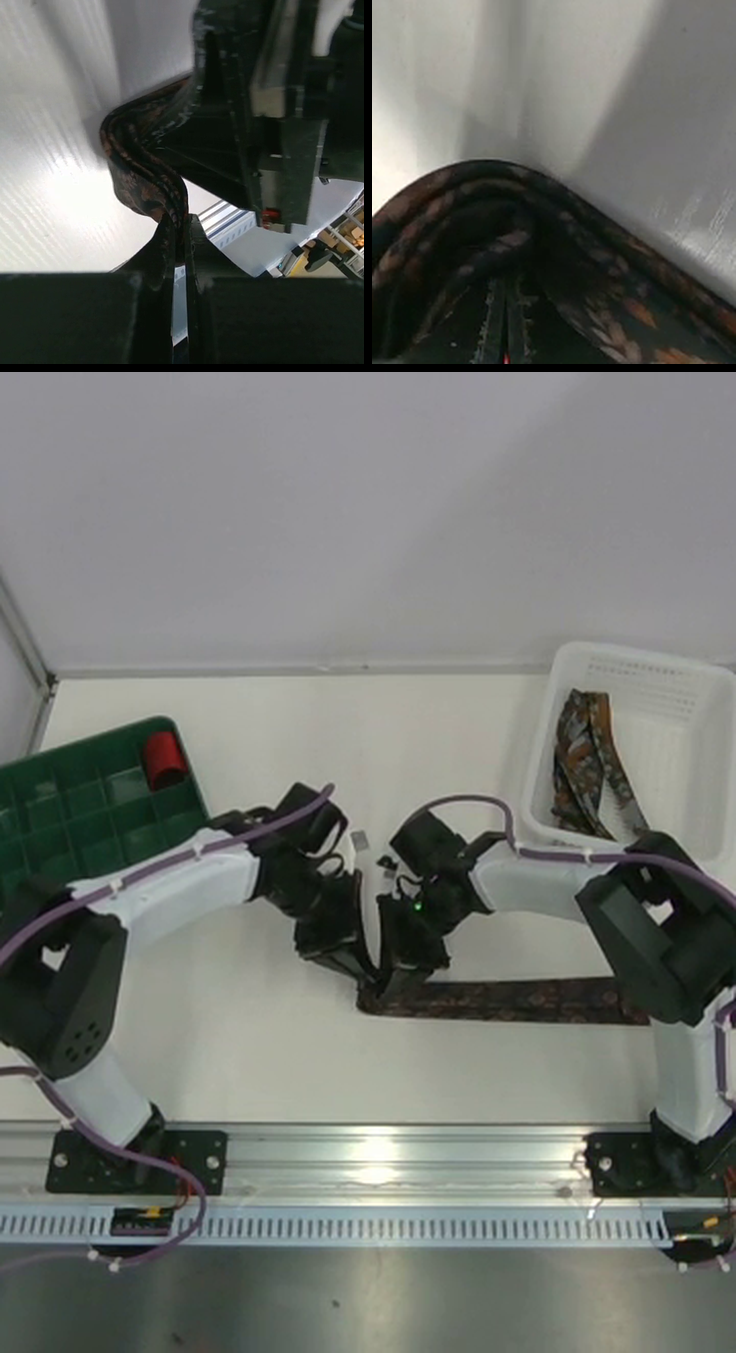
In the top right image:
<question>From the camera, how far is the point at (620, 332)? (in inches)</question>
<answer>5 inches from the camera.</answer>
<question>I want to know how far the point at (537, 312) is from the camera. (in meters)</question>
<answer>The depth is 0.11 meters.</answer>
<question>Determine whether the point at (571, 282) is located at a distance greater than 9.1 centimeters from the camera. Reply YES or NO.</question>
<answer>YES</answer>
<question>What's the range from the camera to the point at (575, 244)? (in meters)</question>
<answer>About 0.13 meters.</answer>
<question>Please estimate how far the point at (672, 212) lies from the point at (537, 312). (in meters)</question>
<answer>It comes to 0.03 meters.</answer>
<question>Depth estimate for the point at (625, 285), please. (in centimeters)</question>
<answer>13 centimeters.</answer>
